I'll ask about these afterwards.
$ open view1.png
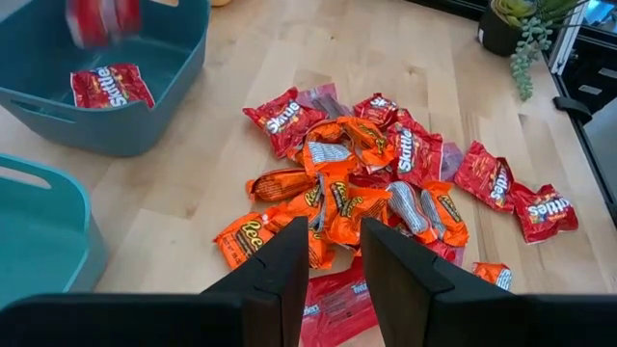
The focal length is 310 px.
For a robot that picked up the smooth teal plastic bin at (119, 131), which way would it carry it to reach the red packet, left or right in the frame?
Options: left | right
right
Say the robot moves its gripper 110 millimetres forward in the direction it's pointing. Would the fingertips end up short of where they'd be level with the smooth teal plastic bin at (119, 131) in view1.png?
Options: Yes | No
Yes
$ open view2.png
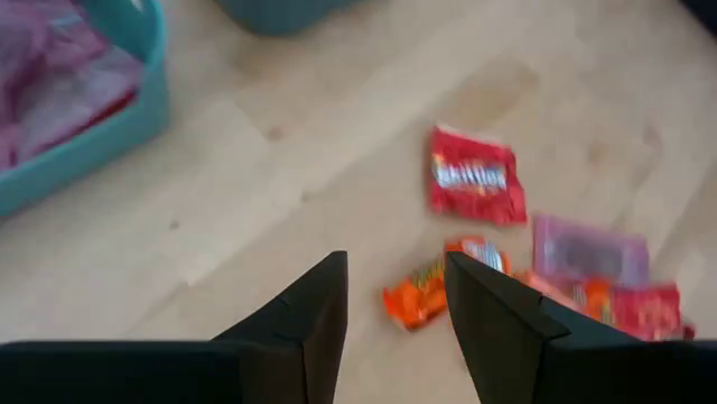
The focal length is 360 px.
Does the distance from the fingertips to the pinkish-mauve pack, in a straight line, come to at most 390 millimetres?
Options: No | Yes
Yes
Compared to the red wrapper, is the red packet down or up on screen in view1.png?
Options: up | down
down
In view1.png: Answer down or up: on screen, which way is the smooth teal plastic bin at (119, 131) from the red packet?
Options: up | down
up
